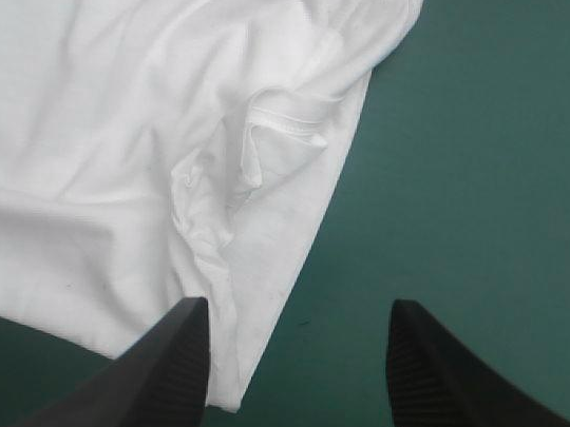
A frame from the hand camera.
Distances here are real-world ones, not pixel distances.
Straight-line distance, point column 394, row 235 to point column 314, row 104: 9 cm.
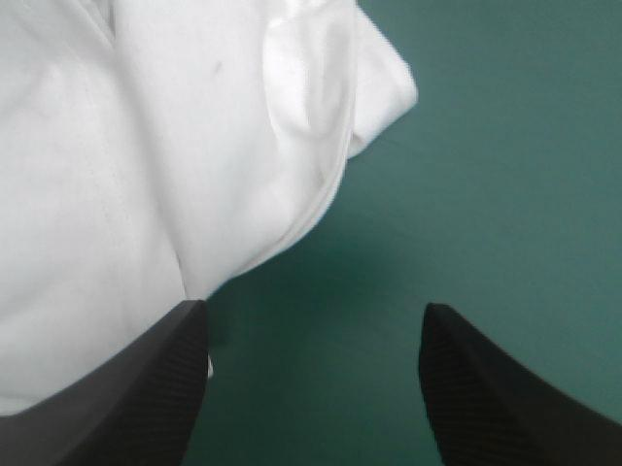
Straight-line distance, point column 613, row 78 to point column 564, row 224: 6 cm.
